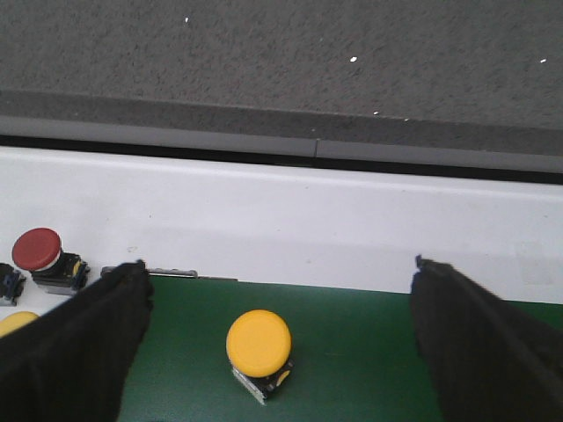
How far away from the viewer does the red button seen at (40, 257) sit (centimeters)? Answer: Its depth is about 34.8 centimeters.
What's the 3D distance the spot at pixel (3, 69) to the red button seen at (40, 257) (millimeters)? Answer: Approximately 219 millimeters.
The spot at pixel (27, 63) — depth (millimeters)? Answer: Estimated at 446 millimeters.
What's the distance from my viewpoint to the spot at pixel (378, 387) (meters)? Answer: I'd estimate 0.310 meters.
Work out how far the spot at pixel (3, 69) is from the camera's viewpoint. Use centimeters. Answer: About 44.1 centimeters.
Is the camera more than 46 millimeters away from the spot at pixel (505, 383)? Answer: yes
